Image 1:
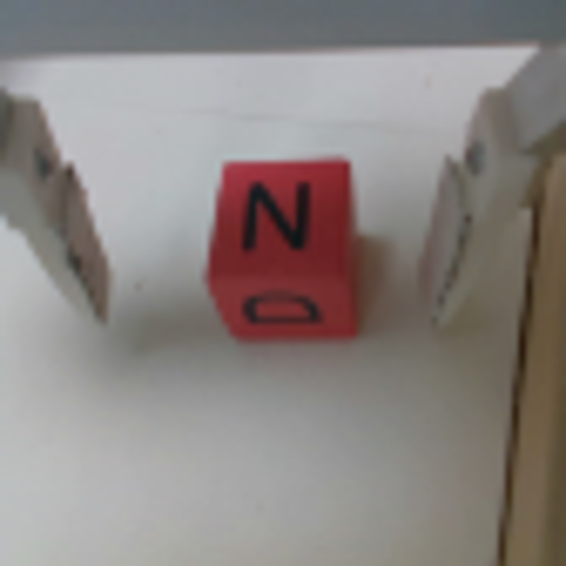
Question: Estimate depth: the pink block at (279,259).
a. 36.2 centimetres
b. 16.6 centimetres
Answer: b.

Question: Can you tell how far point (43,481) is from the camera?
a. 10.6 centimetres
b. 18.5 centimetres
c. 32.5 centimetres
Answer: b.

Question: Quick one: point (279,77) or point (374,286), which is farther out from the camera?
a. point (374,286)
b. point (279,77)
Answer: b.

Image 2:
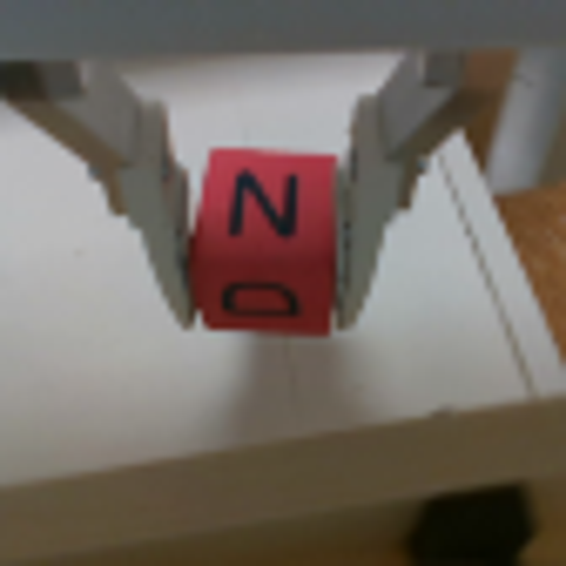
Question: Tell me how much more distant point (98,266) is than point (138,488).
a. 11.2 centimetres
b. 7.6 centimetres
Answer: a.

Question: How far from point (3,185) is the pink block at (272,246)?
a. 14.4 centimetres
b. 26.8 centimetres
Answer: a.

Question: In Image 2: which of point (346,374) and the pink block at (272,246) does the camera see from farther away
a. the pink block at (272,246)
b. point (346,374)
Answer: b.

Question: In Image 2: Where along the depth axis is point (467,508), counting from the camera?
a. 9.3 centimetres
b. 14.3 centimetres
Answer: b.

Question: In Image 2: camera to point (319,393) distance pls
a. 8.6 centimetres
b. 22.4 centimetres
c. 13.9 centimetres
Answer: b.

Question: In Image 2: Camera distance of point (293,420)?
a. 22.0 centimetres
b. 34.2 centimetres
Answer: a.

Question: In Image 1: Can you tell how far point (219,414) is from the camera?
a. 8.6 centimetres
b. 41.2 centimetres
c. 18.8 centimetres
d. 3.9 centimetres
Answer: c.

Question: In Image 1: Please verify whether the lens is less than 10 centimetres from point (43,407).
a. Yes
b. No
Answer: b.

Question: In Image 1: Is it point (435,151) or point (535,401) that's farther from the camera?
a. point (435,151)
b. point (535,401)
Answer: a.

